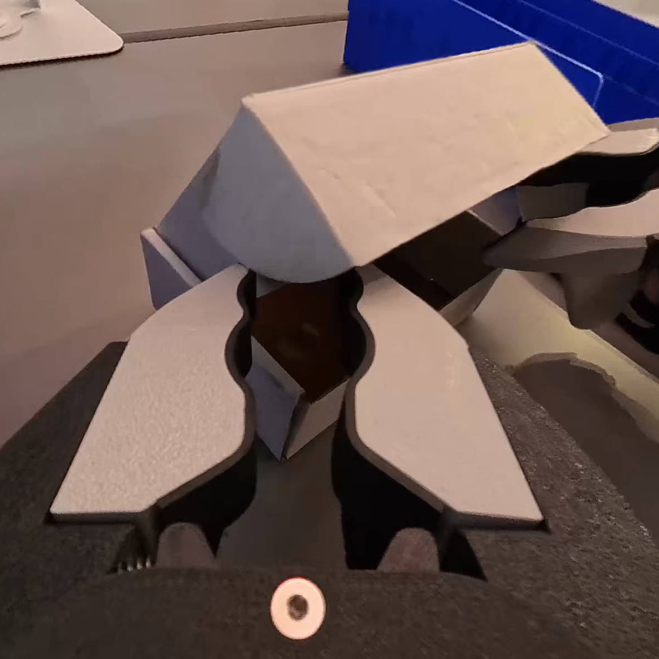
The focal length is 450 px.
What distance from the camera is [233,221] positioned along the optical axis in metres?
0.122

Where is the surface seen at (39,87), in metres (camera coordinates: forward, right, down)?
(0.328, -0.235, -0.196)

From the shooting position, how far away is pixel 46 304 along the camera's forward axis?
0.215 meters

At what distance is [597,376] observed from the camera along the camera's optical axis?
26.9 cm

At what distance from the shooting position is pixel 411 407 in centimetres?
8.2

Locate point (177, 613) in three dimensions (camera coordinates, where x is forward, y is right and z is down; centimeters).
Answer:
(5.0, -1.7, 3.0)

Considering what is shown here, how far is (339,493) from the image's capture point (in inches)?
3.16

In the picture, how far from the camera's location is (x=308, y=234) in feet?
0.355

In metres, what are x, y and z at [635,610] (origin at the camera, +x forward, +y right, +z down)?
(0.059, 0.036, 0.033)

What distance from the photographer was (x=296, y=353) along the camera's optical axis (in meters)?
0.228

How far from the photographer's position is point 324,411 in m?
0.180

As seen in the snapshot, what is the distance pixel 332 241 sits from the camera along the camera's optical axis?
10.4 cm
